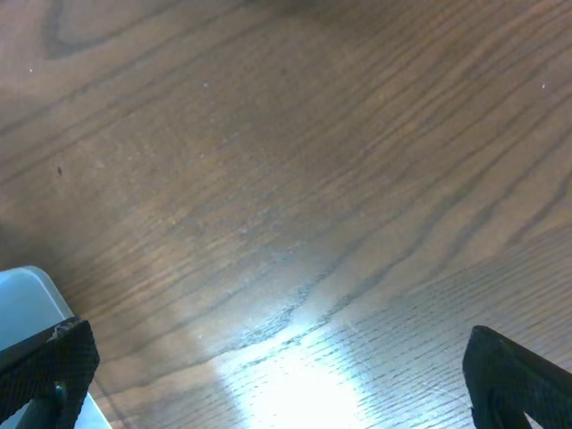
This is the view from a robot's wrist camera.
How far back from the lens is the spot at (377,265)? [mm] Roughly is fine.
253 millimetres.
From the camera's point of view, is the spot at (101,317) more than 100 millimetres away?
Yep.
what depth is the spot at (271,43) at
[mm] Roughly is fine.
241 millimetres.
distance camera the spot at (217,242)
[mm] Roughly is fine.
260 millimetres.
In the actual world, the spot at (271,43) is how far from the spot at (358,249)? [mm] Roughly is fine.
142 millimetres.
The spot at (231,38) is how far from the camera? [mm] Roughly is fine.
242 millimetres.
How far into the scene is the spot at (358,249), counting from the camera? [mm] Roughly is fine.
253 millimetres.
